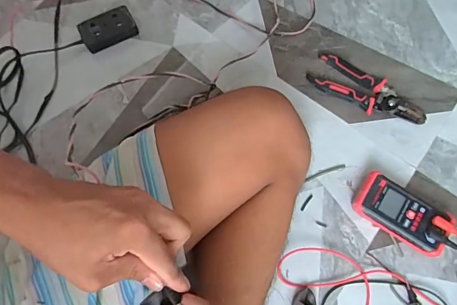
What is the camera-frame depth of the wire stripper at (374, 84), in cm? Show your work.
Opposite edges: (319, 58), (425, 113)
Real size parallel to the image plane ≈ 17.3 cm
Apparent size = √((425 − 319)² + (113 − 58)²) = 119 px
Focal length ≈ 390 px
Depth = focal length × real size ÷ apparent size = 390 × 17.3 ÷ 119 = 56.7 cm
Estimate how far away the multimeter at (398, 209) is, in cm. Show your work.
Opposite edges: (359, 186), (448, 240)
Real size parallel to the image plane ≈ 13.3 cm
Apparent size = √((448 − 359)² + (240 − 186)²) = 104 px
Depth = focal length × real size ÷ apparent size = 390 × 13.3 ÷ 104 = 49.9 cm
